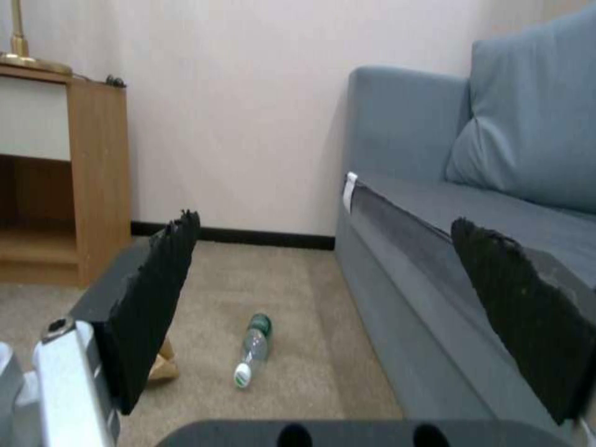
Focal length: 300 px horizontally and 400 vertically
Q: Which one is farther, camera-wise: point (305, 188) or point (581, 114)?
1. point (581, 114) 2. point (305, 188)
A: 2.
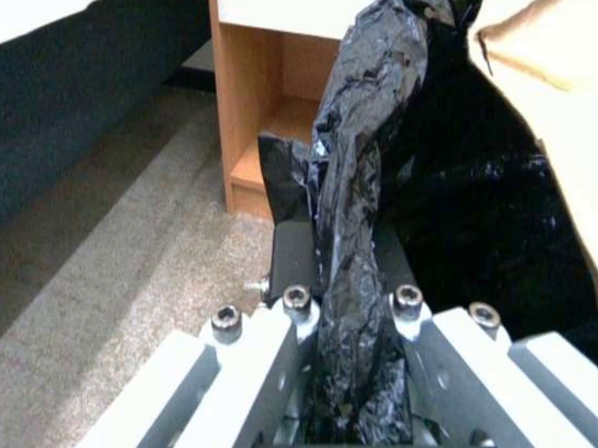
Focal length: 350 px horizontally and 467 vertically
Q: Which one is farther, camera-wise: point (75, 417) or point (52, 305)?
1. point (75, 417) 2. point (52, 305)
A: 2.
